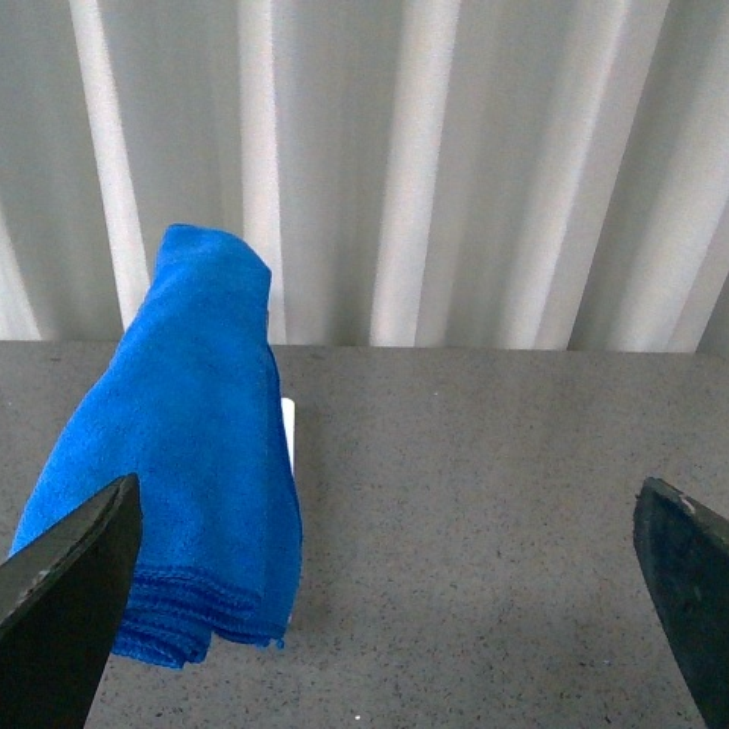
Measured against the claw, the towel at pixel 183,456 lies left.
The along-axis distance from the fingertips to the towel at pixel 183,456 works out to 14 centimeters.
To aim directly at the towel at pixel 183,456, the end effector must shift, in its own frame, down.
